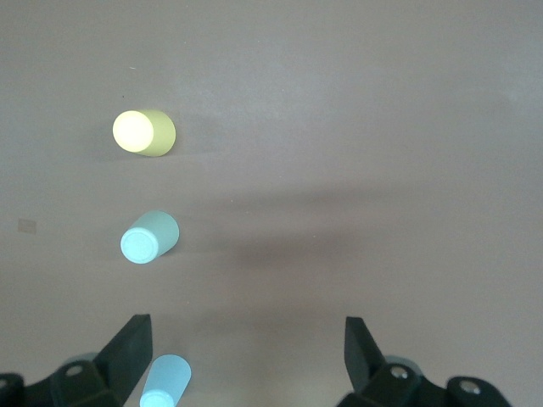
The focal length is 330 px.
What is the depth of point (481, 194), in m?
0.562
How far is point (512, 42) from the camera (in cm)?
51.8
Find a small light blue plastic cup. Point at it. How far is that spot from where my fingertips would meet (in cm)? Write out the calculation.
Where the fingertips would meet: at (252, 324), depth ≈ 16.4 cm
Small light blue plastic cup: at (165, 381), depth ≈ 55.2 cm
Ahead = object depth - fingertip depth = 55.2 - 16.4 = 38.8 cm
Right of the fingertips ≈ -17.2 cm
Down from the fingertips ≈ 24.1 cm
Straight-line distance = sqrt(ahead^2 + right^2 + down^2) = sqrt(38.8^2 + (-17.2)^2 + 24.1^2) = 48.8 cm
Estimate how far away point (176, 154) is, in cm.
54.2
